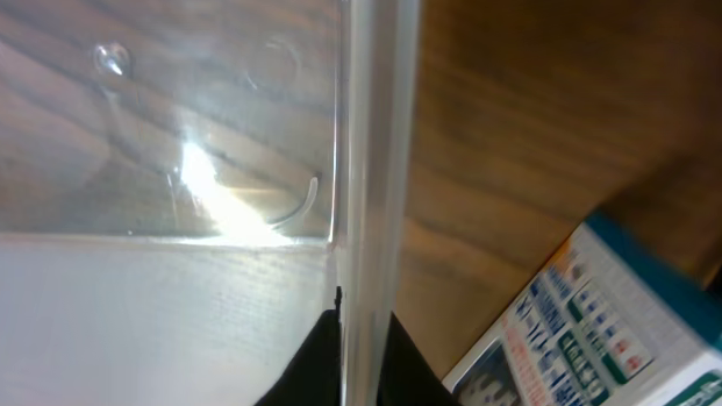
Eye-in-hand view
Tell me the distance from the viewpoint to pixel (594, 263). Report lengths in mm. 148 millimeters
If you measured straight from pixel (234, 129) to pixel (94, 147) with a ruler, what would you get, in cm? 6.1 centimeters
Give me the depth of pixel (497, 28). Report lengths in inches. 5.3 inches
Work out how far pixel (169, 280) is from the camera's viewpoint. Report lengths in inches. 7.3 inches
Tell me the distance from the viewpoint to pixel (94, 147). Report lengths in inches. 6.2 inches
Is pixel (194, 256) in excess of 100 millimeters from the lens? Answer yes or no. yes
